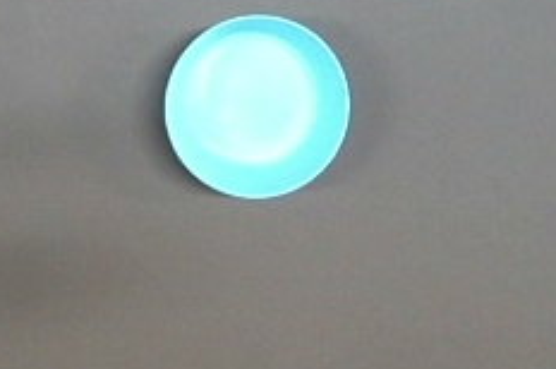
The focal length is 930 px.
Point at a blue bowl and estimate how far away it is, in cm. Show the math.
Location: (255, 104)
Edges: (166, 106), (348, 106)
Size in the image = 348 - 166 = 182 px
Real size ~ 12.2 cm
Depth = focal length * real size / size in the image = 930 * 12.2 / 182 = 62.3 cm
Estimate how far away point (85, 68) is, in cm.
63.9
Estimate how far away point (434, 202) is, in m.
0.66
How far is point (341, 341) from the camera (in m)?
0.67
